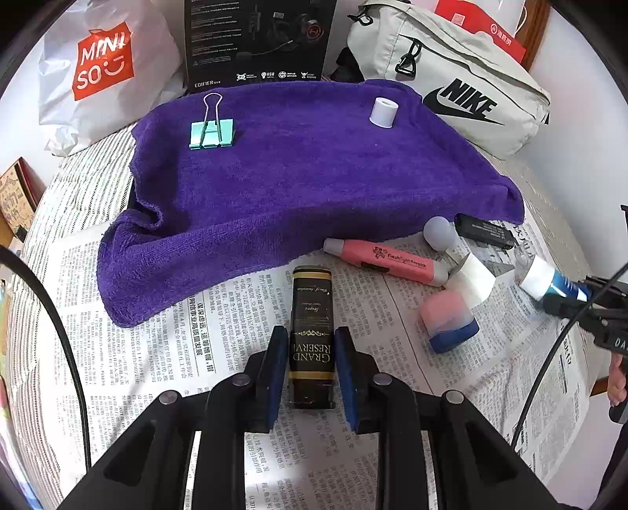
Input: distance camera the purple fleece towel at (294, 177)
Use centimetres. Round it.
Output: approx. 18 centimetres
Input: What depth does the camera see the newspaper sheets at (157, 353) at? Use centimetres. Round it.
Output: approx. 11 centimetres
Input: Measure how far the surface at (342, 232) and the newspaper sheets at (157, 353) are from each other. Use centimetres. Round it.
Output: approx. 13 centimetres
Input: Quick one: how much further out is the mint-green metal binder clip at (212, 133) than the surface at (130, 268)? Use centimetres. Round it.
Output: approx. 8 centimetres
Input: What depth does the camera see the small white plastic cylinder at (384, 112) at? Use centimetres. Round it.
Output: approx. 23 centimetres
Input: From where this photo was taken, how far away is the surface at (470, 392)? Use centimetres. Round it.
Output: approx. 12 centimetres
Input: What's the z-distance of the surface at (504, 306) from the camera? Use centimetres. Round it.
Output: approx. 15 centimetres
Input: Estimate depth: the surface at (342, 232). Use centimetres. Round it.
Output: approx. 14 centimetres
